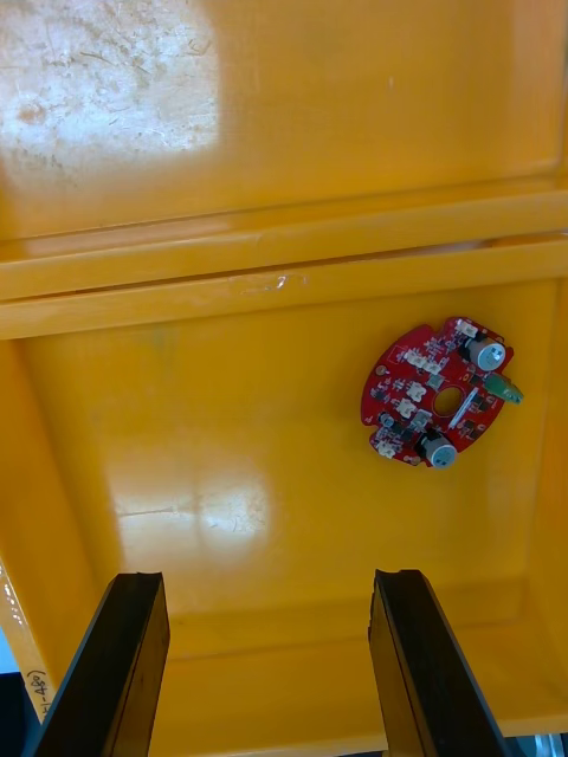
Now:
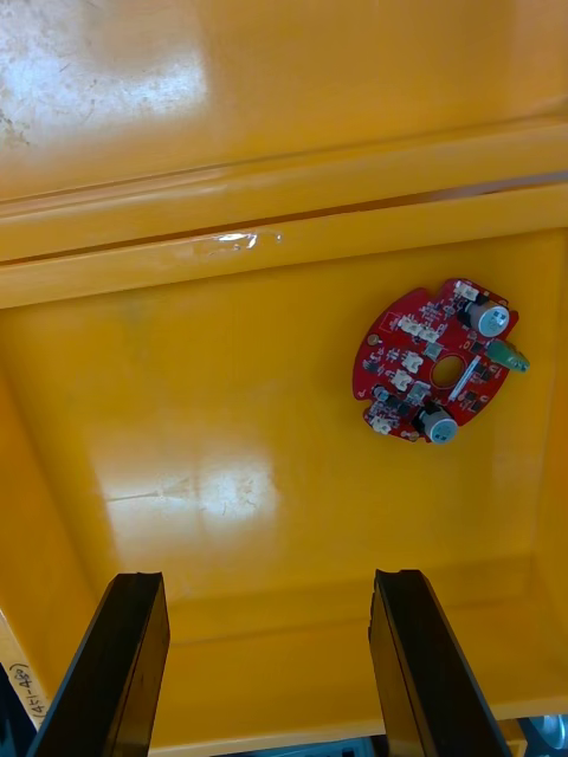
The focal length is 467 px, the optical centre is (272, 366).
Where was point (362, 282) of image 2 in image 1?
[372, 317]
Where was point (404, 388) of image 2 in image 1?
[408, 415]
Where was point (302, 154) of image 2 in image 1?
[321, 202]
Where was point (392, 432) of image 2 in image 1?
[396, 456]
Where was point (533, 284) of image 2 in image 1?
[526, 323]
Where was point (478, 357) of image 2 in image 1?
[476, 389]
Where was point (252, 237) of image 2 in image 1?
[282, 279]
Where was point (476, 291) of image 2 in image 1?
[475, 329]
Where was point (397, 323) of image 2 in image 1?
[403, 356]
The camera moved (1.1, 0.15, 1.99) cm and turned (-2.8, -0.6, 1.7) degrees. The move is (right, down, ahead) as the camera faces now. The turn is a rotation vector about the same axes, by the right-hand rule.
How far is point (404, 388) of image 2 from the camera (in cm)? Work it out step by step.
In image 1: (408, 415)
Lens distortion: small
Without the rotation = (408, 415) rotated by (2.8, 0.6, -1.7) degrees = (414, 388)
Disparity in x = 414 − 404 = 10 px
Pixels from centre = 414 − 272 = 142 px
Depth = (focal length × move right − pixels from centre × move ahead) ÷ disparity = (467 × 1.1 − 142 × 1.99) ÷ 10 = (513.7 − 282.58) ÷ 10 = 231.12 ÷ 10 = 23.1 cm
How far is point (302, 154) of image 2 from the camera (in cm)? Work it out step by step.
In image 1: (321, 202)
Lens distortion: small
Without the rotation = (321, 202) rotated by (2.8, 0.6, -1.7) degrees = (322, 174)
Disparity in x = 322 − 302 = 20 px
Pixels from centre = 322 − 272 = 50 px
Depth = (focal length × move right − pixels from centre × move ahead) ÷ disparity = (467 × 1.1 − 50 × 1.99) ÷ 20 = (513.7 − 99.5) ÷ 20 = 414.2 ÷ 20 = 20.7 cm
